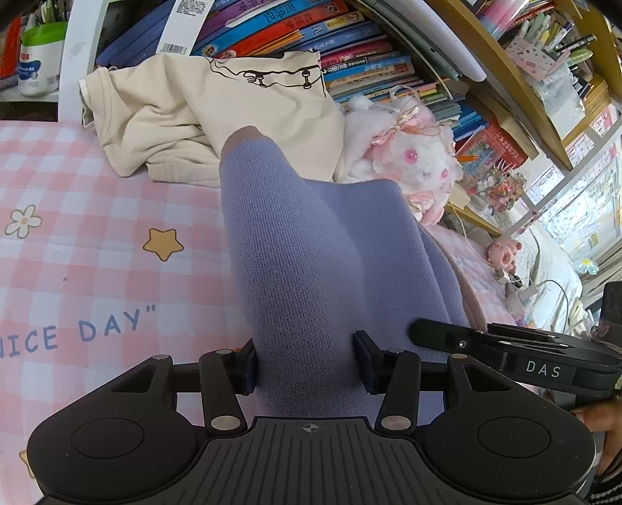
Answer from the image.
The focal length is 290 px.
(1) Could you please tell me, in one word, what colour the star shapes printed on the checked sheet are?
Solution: Yellow
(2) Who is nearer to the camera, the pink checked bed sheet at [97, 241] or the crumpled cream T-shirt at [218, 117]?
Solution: Comparing the pink checked bed sheet at [97, 241] with the crumpled cream T-shirt at [218, 117], the nearer to the camera is the pink checked bed sheet.
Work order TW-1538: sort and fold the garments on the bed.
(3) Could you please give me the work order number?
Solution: TW-1538
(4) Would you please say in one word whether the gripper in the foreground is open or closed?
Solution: Open
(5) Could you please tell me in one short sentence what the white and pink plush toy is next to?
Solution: The plush toy is next to the cream cloth.
